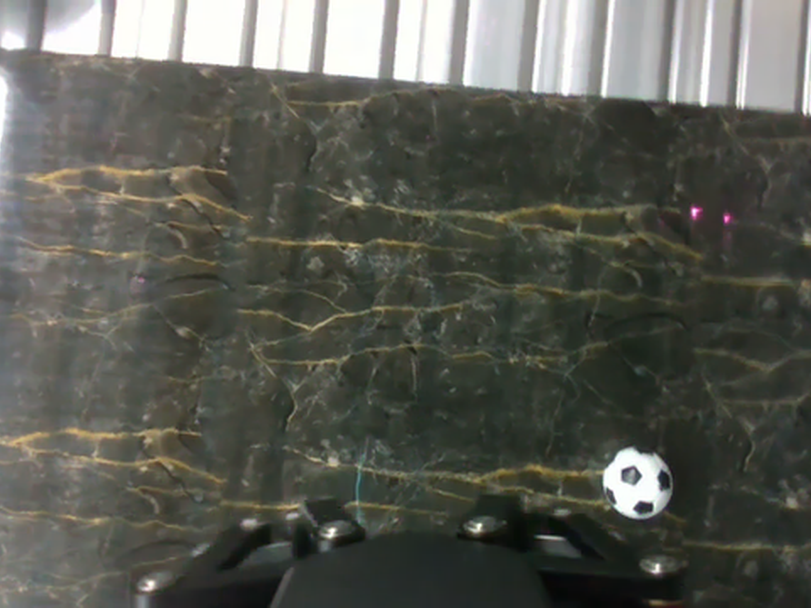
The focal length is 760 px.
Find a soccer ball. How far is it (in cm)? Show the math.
Location: (639, 483)
Opposite edges: (637, 451), (637, 519)
Size in pixels = 519 - 451 = 68 px
Real size: about 3.5 cm
Depth = focal length * real size / size in pixels = 760 * 3.5 / 68 = 39.1 cm
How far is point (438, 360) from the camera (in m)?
0.431
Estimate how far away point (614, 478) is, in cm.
40.6
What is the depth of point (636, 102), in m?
0.439
